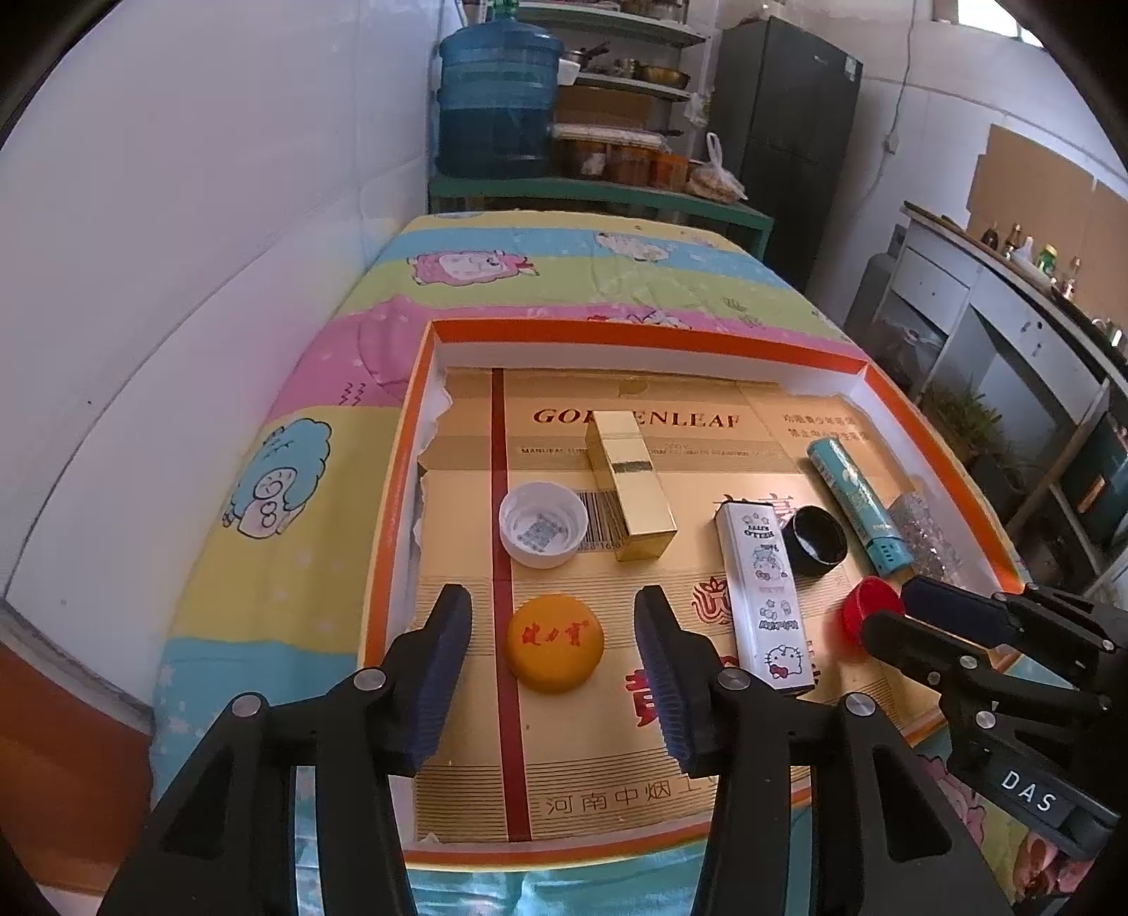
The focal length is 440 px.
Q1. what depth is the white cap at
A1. 15.3 centimetres

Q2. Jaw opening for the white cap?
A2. 3.1 centimetres

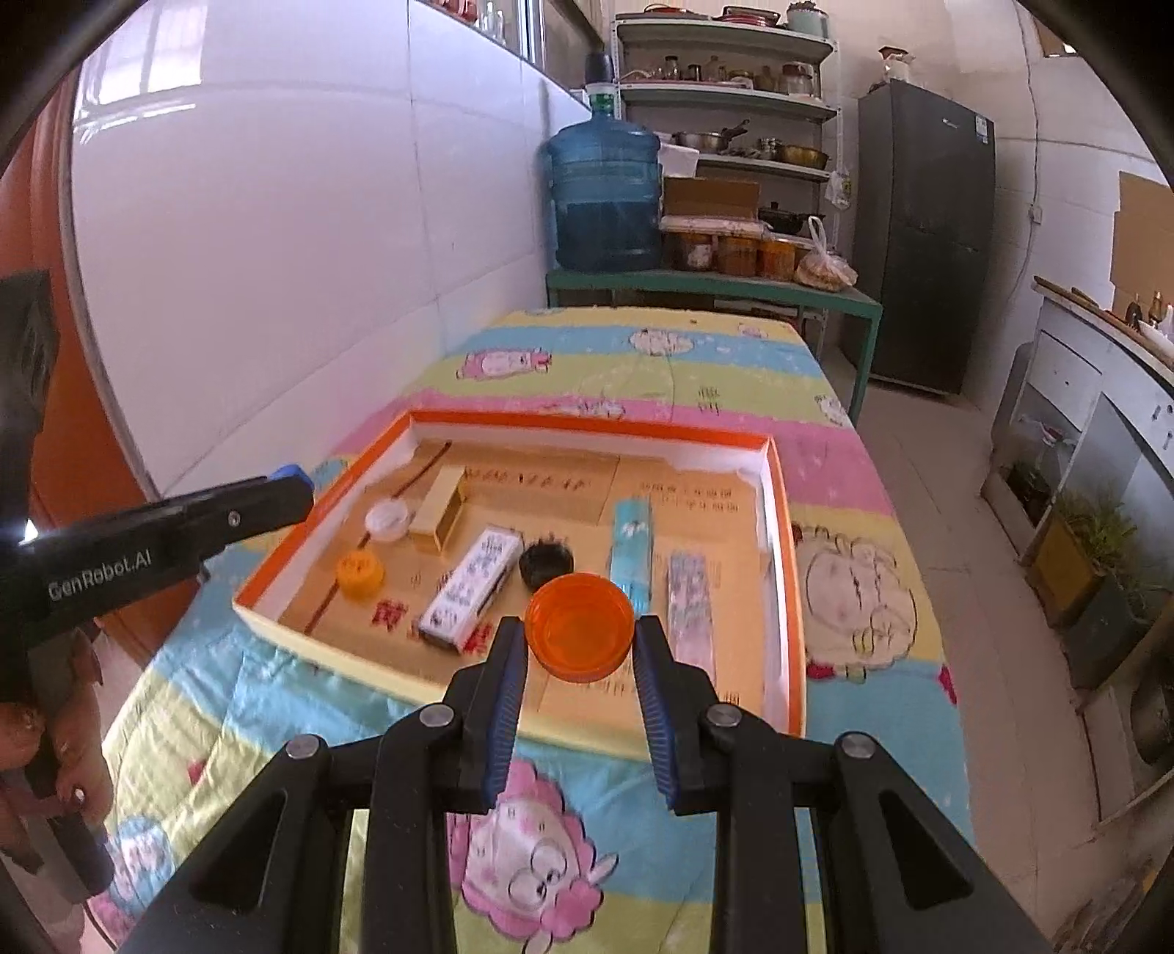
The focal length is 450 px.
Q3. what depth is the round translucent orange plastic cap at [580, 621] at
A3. 12.5 centimetres

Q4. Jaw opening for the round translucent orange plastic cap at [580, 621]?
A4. 3.0 centimetres

